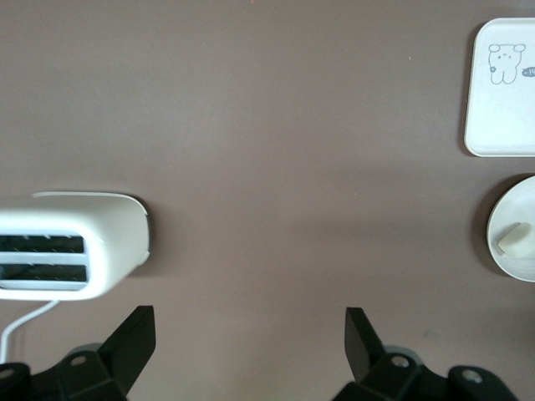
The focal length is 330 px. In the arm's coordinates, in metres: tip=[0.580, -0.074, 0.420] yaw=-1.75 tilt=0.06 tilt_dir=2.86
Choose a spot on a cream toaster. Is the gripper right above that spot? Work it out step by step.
Cream toaster: at (72, 245)
Going straight down, the gripper lands at: (266, 203)
Offset right in the picture: about -0.278 m
Offset up in the picture: about -0.037 m
Picture right, in the arm's axes = (cos(yaw), sin(yaw)) = (cos(-1.75), sin(-1.75)) = (-0.178, -0.984)
Picture up, in the arm's axes = (-sin(yaw), cos(yaw)) = (0.984, -0.178)
Move = offset right * picture right + offset up * picture up = -0.278 * (-0.178, -0.984) + (-0.037) * (0.984, -0.178) = (0.013, 0.280) m
Goal = tip + move = (0.580, -0.074) + (0.013, 0.280) = (0.593, 0.206) m
Length of the move = sqrt(0.013^2 + 0.280^2) = 0.280 m
Lined up (within 0.02 m)? 0.280 >= 0.02, so no
